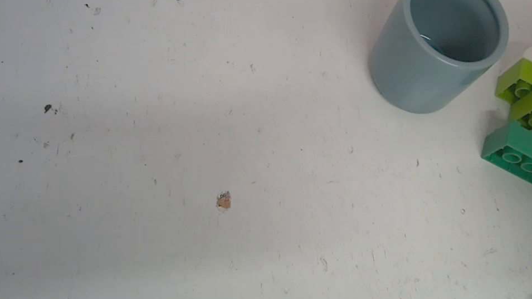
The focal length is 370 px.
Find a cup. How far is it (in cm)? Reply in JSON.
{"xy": [460, 28], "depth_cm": 28.1}
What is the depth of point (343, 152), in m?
0.278
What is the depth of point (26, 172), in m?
0.232
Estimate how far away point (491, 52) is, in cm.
24.7
